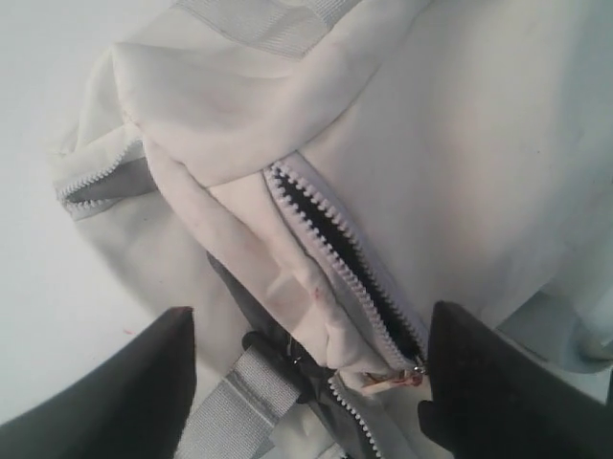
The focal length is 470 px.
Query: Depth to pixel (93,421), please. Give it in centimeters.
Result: Looks like 6.9 cm.
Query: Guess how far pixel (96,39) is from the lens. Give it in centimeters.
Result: Around 29.1 cm.
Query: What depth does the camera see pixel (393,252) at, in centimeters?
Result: Depth: 17.8 cm.
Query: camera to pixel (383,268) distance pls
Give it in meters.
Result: The depth is 0.174 m.
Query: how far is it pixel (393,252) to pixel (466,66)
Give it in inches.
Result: Roughly 3.5 in in a straight line.
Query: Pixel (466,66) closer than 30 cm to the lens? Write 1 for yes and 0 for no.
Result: 1
